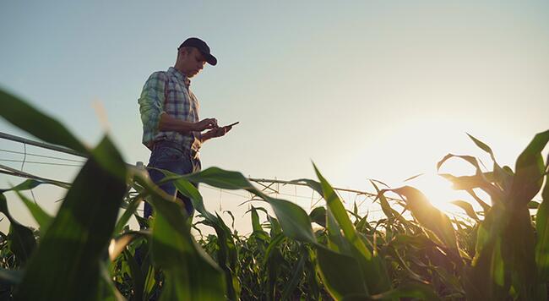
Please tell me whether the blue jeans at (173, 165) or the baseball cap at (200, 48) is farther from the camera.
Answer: My answer is the baseball cap.
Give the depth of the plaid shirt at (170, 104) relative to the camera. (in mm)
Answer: The depth is 3606 millimeters.
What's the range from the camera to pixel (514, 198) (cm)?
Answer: I'd estimate 134 centimeters.
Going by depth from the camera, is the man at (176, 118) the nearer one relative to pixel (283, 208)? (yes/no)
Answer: No
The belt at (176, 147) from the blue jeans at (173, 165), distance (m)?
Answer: 0.14 meters
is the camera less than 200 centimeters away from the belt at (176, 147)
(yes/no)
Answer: No
